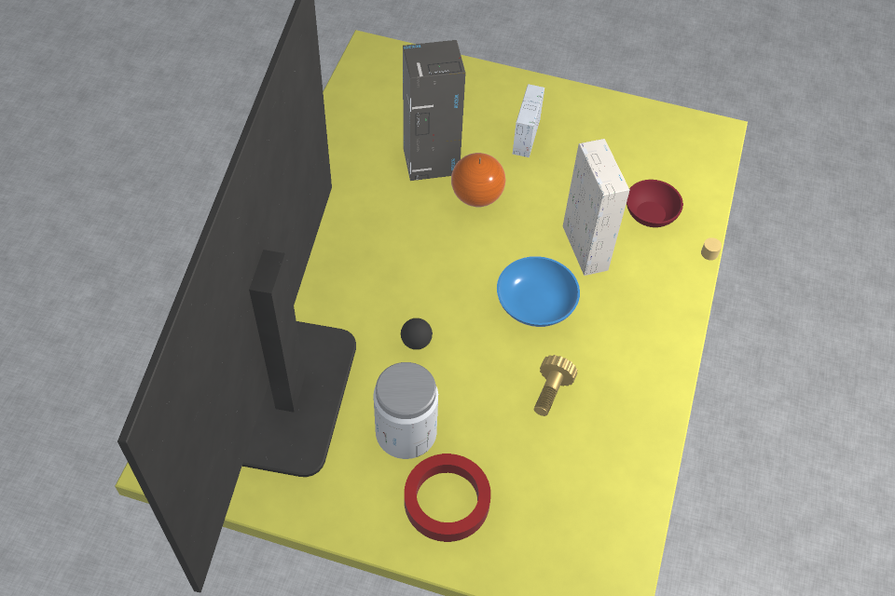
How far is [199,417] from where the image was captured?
103.5 centimetres

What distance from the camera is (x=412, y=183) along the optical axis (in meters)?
1.587

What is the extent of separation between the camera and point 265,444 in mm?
1324

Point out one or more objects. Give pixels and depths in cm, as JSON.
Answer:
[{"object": "cylinder", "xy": [710, 249], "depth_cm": 150.6}, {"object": "box", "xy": [528, 120], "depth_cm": 156.9}]

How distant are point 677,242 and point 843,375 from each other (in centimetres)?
93.7

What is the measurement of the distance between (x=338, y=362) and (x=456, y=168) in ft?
1.130

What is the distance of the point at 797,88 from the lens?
9.095 ft

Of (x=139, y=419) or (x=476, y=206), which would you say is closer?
(x=139, y=419)

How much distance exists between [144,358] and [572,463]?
122.2cm

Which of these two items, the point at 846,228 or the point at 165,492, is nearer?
the point at 165,492

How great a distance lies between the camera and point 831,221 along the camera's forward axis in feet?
8.265

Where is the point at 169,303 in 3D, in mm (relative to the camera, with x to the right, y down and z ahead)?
(-618, 11, 2330)

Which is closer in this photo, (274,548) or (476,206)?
(476,206)

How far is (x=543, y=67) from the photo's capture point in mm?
2787

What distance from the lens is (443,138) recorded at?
1.524 meters

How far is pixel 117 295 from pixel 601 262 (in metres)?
1.282

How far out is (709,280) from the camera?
150.1 centimetres

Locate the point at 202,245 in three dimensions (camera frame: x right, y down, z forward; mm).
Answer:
(-224, -48, 961)
